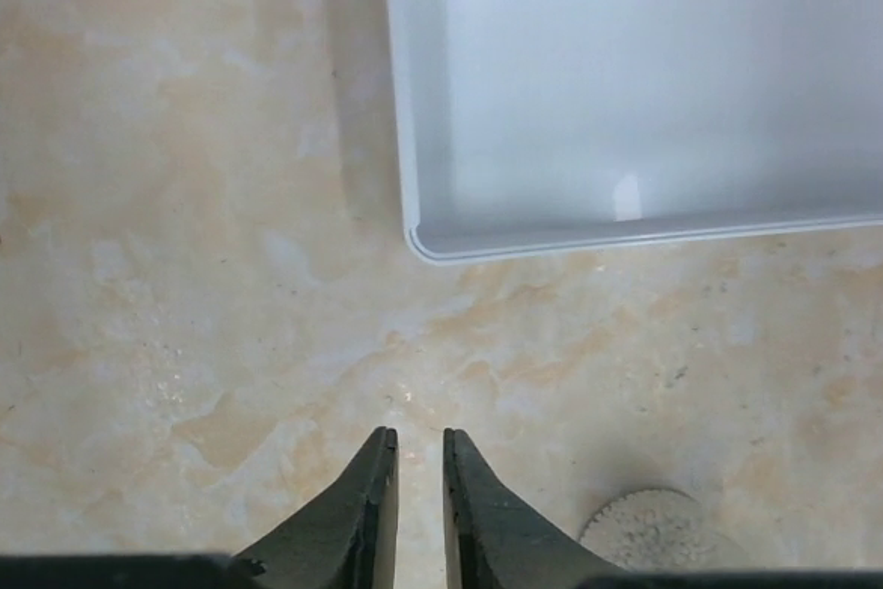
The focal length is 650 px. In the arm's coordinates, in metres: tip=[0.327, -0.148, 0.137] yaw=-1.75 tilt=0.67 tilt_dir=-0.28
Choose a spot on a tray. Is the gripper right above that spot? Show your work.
Tray: pixel (614, 121)
Going straight down, the gripper lands at: (397, 352)
Offset right in the image ≈ 0.081 m
Offset up in the image ≈ 0.089 m
Image right, in the arm's axes = (cos(yaw), sin(yaw)) = (cos(-1.75), sin(-1.75)) = (-0.178, -0.984)
Image up, in the arm's axes = (-sin(yaw), cos(yaw)) = (0.984, -0.178)
Move = offset right · image right + offset up · image up = 0.081 · (-0.178, -0.984) + 0.089 · (0.984, -0.178) = (0.073, -0.096) m
Goal = tip + move = (0.327, -0.148) + (0.073, -0.096) = (0.400, -0.244) m
Length of the move = √(0.073² + (-0.096)²) = 0.121 m
Lined up (within 0.02 m)? 0.121 ≥ 0.02, so no
